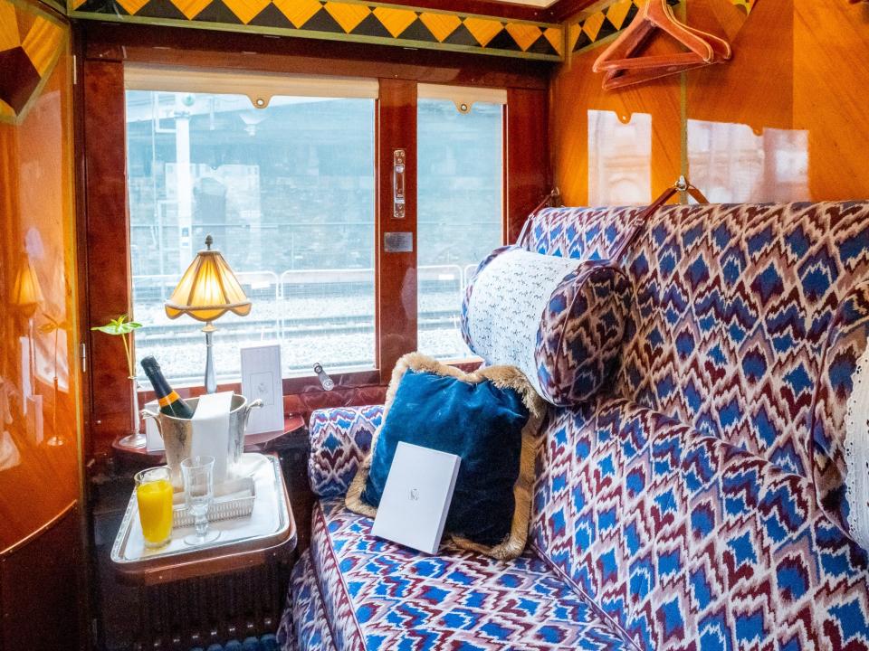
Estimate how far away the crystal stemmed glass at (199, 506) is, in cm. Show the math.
Edge pixels: (197, 456), (202, 544)
True size ≈ 21.5 cm
Size in the image = √((202 − 197)² + (544 − 456)²) = 88 px
Focal length ≈ 680 px
Depth = focal length × true size / size in the image = 680 × 21.5 / 88 = 166.1 cm
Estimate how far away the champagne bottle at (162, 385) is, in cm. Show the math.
Edge pixels: (143, 358), (186, 418)
True size ≈ 20.0 cm
Size in the image = √((186 − 143)² + (418 − 358)²) = 74 px
Depth = focal length × true size / size in the image = 680 × 20.0 / 74 = 183.8 cm
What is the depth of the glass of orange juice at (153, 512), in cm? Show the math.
Edge pixels: (151, 467), (162, 547)
True size ≈ 18.8 cm
Size in the image = √((162 − 151)² + (547 − 467)²) = 81 px
Depth = focal length × true size / size in the image = 680 × 18.8 / 81 = 157.8 cm
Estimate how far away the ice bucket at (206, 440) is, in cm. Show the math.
Edge pixels: (156, 425), (262, 401)
True size ≈ 28.1 cm
Size in the image = √((262 − 156)² + (425 − 401)²) = 109 px
Depth = focal length × true size / size in the image = 680 × 28.1 / 109 = 175.3 cm
